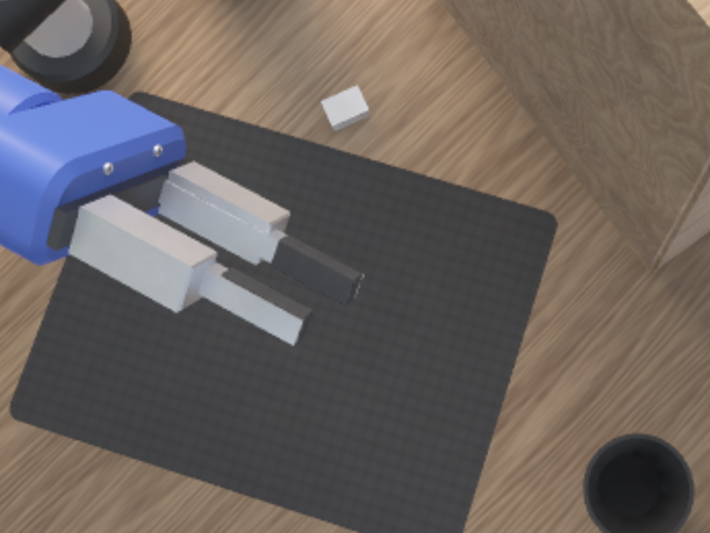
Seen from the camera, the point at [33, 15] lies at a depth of 78.3 cm.
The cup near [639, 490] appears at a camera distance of 77.0 cm.
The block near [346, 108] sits 84.5 cm from the camera.
